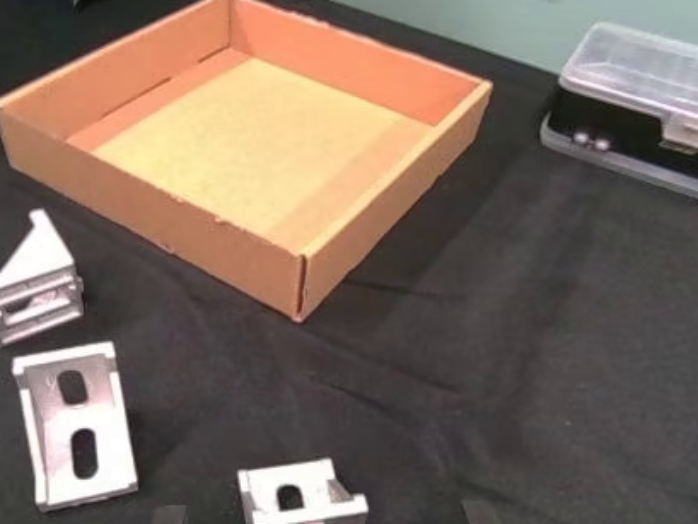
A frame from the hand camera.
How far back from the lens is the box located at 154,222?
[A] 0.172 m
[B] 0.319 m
B
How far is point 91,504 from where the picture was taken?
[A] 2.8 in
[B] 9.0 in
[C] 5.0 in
B
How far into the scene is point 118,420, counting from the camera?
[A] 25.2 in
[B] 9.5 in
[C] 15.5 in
B
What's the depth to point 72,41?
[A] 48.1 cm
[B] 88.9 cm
A
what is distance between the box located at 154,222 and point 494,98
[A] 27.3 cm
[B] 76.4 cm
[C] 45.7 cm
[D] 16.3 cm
A
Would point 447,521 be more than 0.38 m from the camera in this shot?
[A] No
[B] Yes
A
